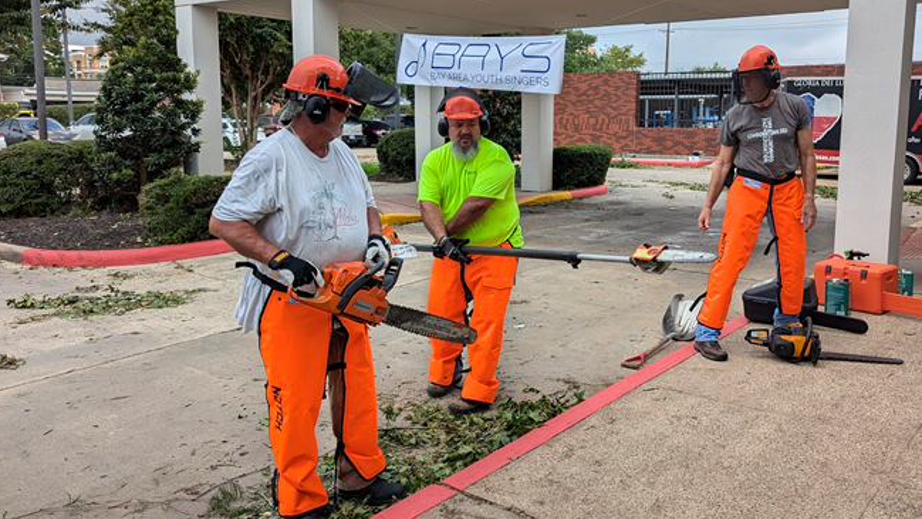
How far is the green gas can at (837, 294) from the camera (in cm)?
605.9
